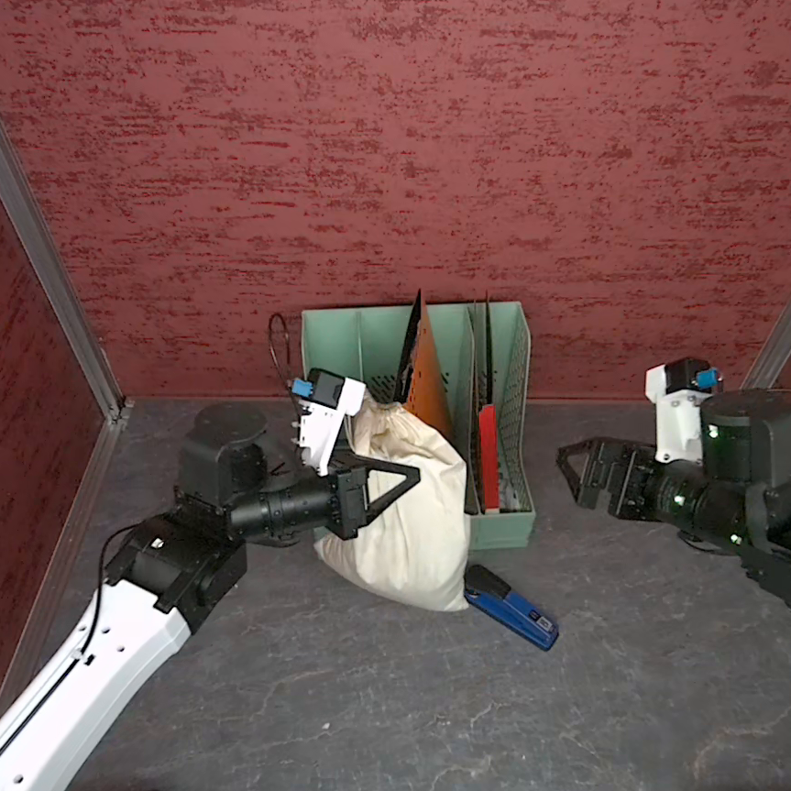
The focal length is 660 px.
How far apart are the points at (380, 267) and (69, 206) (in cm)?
46.7
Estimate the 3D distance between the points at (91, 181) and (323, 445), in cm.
64.0
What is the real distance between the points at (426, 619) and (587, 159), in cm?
68.2
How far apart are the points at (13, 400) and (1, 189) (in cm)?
29.1
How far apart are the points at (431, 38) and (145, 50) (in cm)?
34.9
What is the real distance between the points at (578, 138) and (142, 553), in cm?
76.9
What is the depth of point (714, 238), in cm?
100.9
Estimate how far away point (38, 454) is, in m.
1.022
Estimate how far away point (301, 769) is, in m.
0.832
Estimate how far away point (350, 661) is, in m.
0.918
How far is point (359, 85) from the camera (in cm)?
83.9
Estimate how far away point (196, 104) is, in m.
0.856
